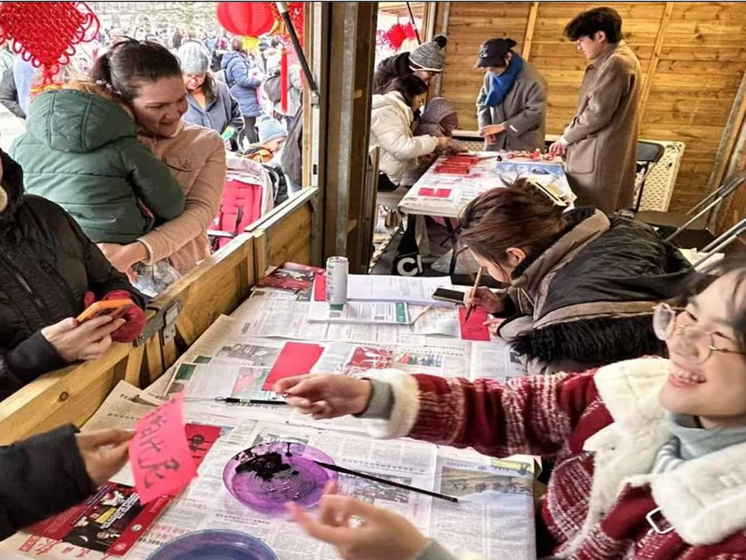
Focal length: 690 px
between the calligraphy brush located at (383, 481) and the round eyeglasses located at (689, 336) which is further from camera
The calligraphy brush
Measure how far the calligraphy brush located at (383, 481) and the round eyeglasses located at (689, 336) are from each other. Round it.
About 21 inches
